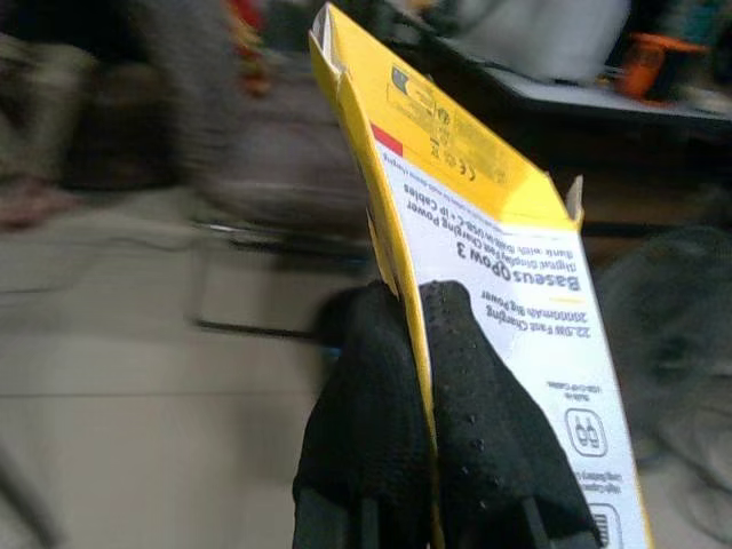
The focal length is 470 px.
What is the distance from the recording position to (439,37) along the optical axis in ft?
3.248

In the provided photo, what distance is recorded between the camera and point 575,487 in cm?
6.0

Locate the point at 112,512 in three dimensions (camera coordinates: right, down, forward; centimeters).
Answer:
(-46.4, 43.4, 82.6)

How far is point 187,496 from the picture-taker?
0.863m

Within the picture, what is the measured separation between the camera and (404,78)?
0.128 m

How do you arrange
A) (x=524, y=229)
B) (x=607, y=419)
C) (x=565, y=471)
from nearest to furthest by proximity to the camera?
(x=565, y=471) → (x=607, y=419) → (x=524, y=229)

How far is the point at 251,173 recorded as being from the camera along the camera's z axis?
39.12 inches

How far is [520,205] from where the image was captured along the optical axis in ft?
0.493

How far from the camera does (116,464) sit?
2.913ft

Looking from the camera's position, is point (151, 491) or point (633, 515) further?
point (151, 491)

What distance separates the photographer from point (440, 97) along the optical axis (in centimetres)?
14.0

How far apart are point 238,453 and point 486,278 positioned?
0.942 metres

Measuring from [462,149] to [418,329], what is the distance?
8.2cm

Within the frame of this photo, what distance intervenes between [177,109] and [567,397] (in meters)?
0.933

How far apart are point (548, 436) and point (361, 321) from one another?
33 millimetres

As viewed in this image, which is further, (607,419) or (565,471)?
(607,419)

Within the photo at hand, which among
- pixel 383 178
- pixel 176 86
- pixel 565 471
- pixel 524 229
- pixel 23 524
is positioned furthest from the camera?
pixel 176 86

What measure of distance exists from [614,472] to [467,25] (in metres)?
0.941

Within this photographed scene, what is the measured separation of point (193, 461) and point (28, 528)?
10.57 inches

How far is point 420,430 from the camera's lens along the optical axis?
0.202ft

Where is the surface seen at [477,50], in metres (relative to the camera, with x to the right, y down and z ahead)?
(0.201, -0.414, 0.854)

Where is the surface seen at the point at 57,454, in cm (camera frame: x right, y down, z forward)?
(-60.5, 35.3, 88.7)

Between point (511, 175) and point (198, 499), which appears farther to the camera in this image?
point (198, 499)
